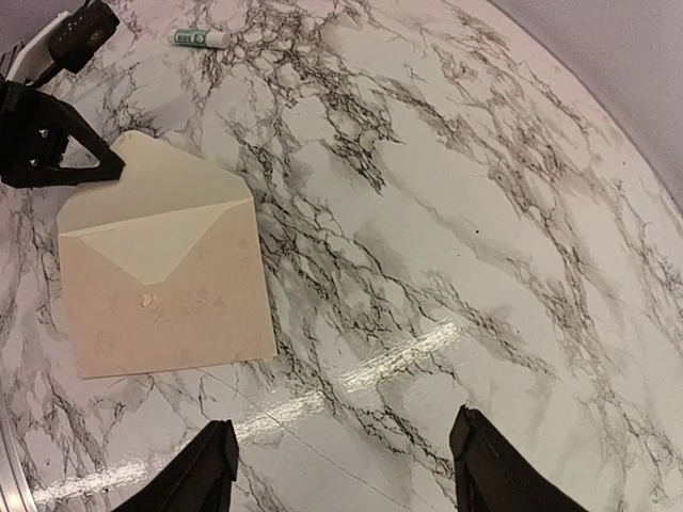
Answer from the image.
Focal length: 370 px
Q: teleop check: sideways distance from claw to the envelope, in centimeters? Return JSON. Count right as positive.
A: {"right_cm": -11.6}
Q: Along the approach vector, what's the offset from the TCP to the envelope, in centimeters? Return JSON.
A: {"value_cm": 14.4}
